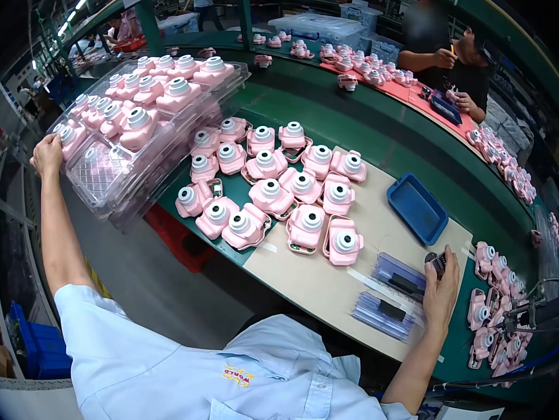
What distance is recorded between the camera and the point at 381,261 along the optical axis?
1.199 feet

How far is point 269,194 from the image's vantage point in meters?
0.386

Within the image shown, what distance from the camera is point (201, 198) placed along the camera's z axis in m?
0.397

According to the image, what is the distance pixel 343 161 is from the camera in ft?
1.442

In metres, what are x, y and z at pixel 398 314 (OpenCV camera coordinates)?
(0.216, 0.181, 0.307)

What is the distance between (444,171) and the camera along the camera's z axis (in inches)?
19.75

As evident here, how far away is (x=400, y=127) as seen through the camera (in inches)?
22.02

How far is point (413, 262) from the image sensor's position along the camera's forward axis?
0.370m

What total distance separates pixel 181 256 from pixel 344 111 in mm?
914

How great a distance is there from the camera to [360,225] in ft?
1.348

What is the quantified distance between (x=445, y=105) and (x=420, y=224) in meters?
0.700

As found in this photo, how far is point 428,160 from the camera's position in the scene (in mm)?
510

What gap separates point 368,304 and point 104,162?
1.719ft

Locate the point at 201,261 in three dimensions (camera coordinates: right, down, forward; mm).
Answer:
(-397, 258, 1020)

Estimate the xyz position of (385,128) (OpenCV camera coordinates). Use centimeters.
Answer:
(31.7, -24.2, 54.9)
